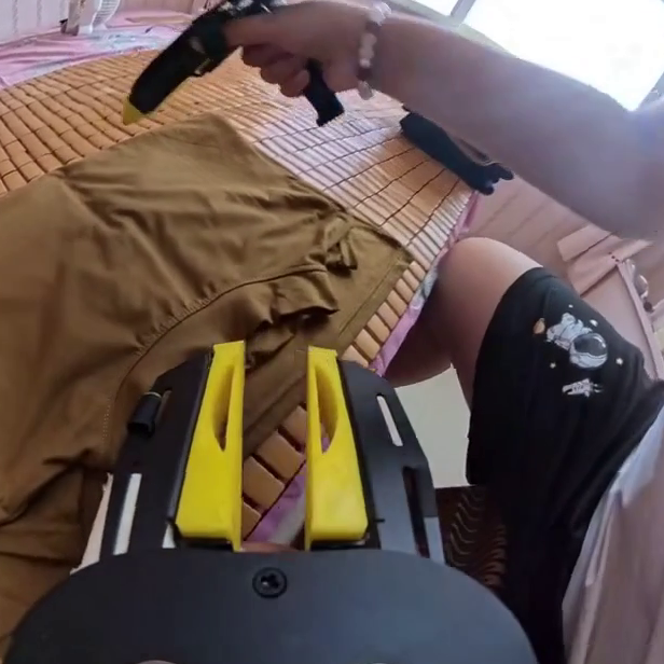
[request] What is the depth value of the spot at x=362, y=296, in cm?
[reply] Approximately 26.1 cm.
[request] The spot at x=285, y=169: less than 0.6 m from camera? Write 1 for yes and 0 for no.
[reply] 1
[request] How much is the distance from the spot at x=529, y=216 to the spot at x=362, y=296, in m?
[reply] Straight line: 1.431 m.
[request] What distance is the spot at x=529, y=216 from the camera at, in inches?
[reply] Its depth is about 48.4 in.
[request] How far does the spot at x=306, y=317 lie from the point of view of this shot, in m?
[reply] 0.222 m, roughly.
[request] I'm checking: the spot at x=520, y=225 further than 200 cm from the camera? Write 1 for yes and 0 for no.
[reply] 0
